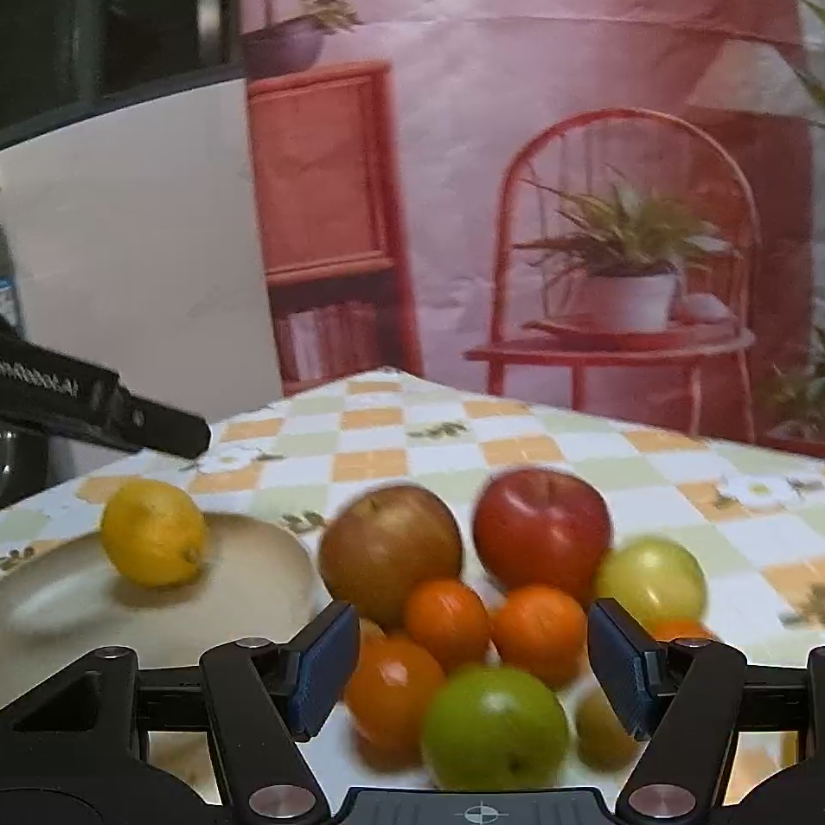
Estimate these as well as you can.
Prompt: Tell me which of the green apple near column 495, row 728 and the brownish apple near column 390, row 541 is more distant from the lens.
(A) the green apple
(B) the brownish apple
Response: (B)

